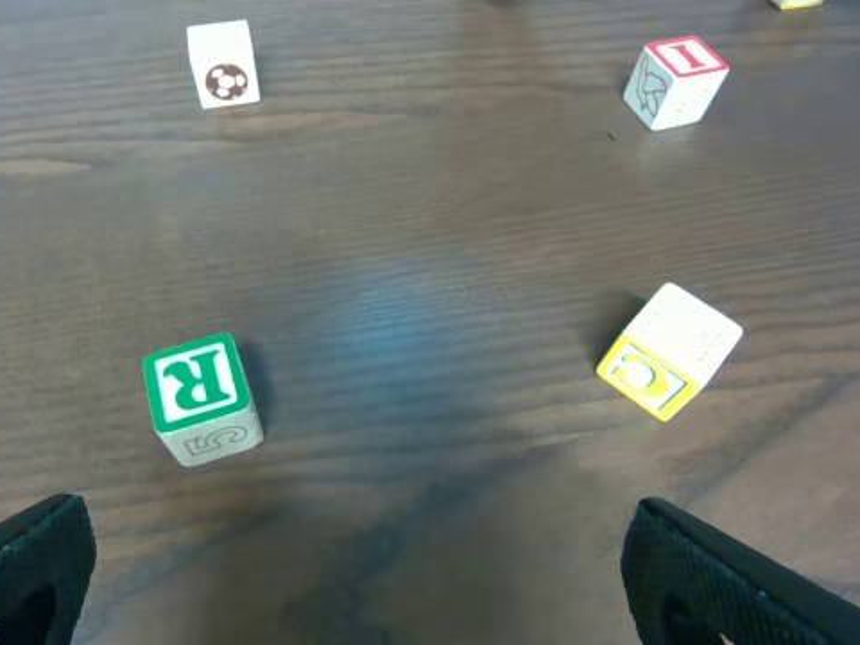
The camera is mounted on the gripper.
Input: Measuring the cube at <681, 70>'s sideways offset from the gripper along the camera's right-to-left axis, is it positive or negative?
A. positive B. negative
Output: B. negative
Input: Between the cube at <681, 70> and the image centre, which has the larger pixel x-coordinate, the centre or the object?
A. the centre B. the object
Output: B. the object
